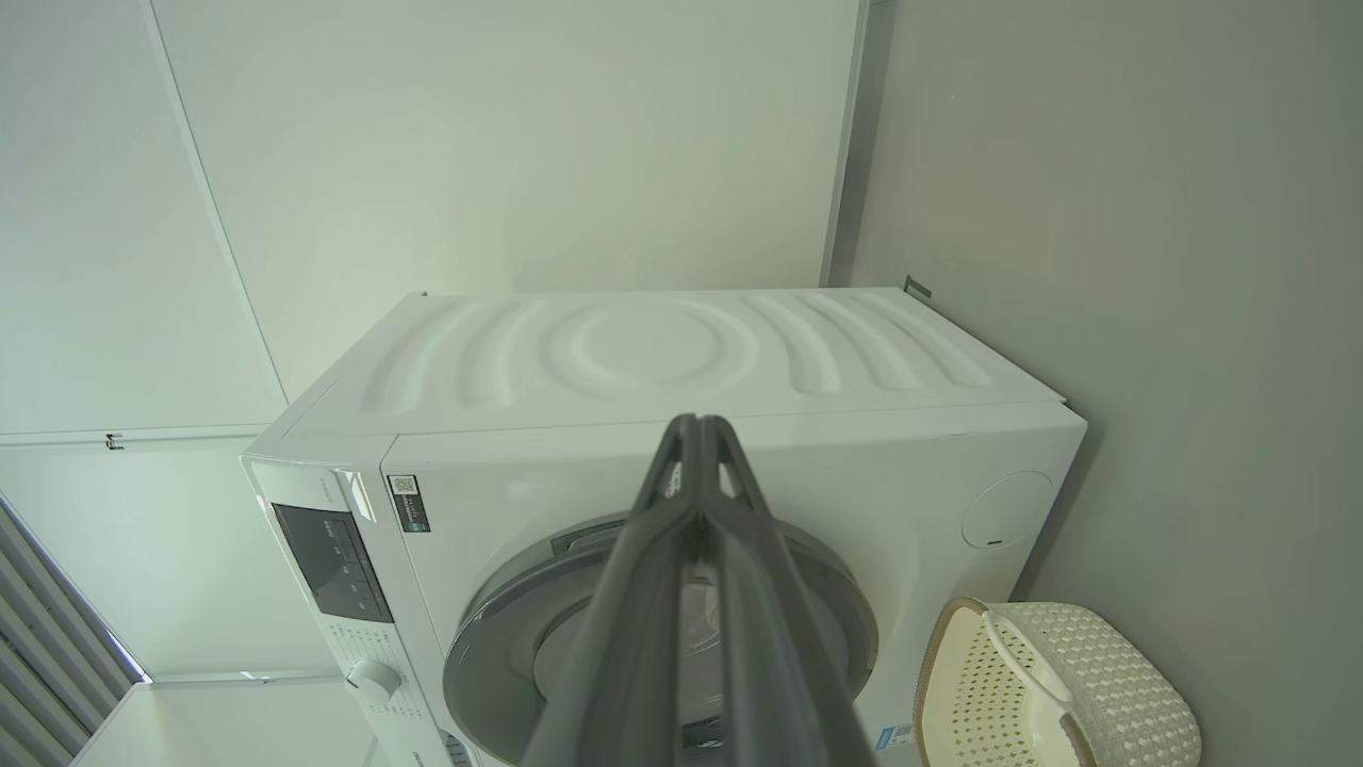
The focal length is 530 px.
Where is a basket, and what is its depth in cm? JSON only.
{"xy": [1044, 696], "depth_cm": 41.0}
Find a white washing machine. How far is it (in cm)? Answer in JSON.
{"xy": [447, 470], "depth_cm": 41.1}
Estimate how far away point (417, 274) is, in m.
0.929
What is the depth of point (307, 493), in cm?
41.2
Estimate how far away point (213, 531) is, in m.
1.109
